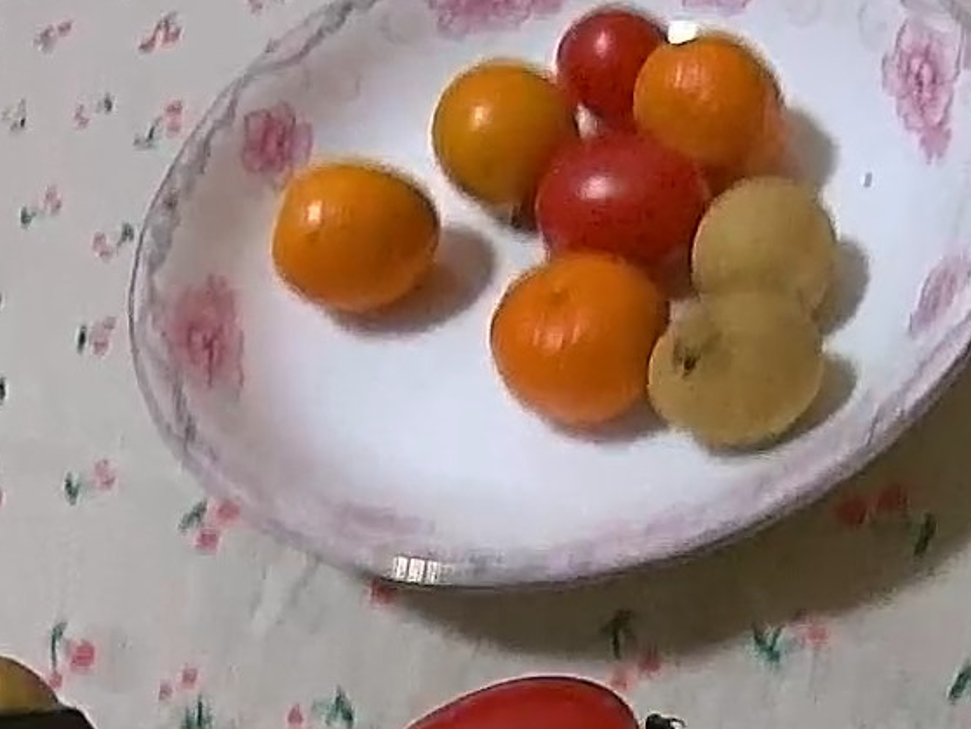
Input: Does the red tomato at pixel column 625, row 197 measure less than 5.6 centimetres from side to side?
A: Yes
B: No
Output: A
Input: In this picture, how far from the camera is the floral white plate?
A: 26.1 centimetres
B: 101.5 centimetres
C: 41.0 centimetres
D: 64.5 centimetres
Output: A
